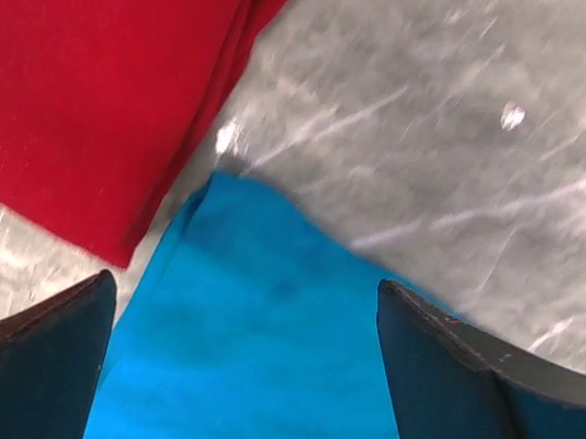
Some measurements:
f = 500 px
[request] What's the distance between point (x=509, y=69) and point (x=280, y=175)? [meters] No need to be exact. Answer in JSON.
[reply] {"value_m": 0.08}
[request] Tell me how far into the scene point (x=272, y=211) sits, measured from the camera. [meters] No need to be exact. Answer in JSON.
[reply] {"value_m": 0.17}
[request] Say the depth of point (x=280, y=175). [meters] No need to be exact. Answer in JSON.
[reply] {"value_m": 0.17}
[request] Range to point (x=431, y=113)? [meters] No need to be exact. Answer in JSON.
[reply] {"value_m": 0.16}
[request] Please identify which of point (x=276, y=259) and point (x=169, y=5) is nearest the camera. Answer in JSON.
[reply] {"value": "point (x=169, y=5)"}
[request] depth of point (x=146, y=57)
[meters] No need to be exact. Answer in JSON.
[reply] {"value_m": 0.13}
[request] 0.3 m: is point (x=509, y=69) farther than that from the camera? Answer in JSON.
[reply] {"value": false}
